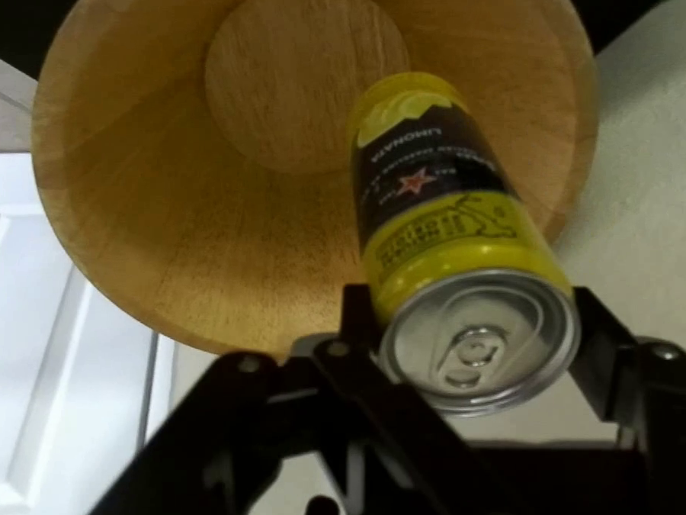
* **the point at (x=546, y=94) distance from the point at (x=539, y=49) (centimeters):** 3.2
* **the point at (x=117, y=386) z-depth (centimeters):** 86.4
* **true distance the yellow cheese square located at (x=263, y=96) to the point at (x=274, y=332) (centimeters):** yellow cheese square not found
* **can see the can:** yep
